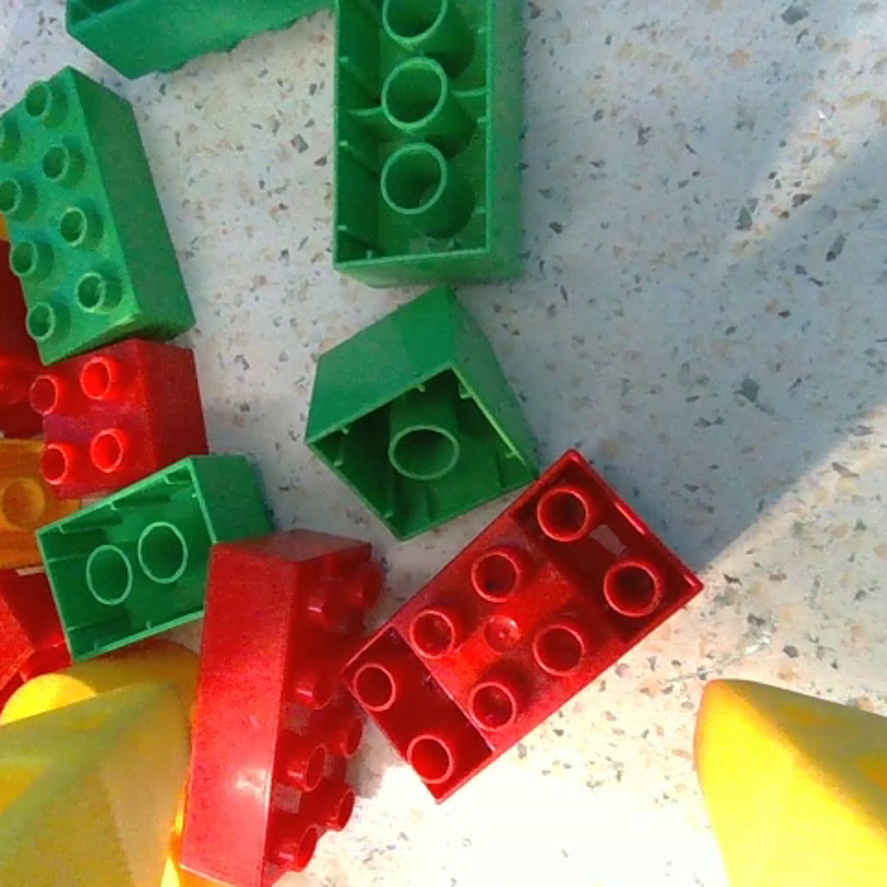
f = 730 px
> Consider the red lego located at (x=568, y=581). Is the small green plastic brick located at (x=416, y=420) to its right or its left in the image?
Left.
> Hey, in this wrist-cam shot, is the red lego located at (x=568, y=581) down or up from the small green plastic brick located at (x=416, y=420)?
Down.
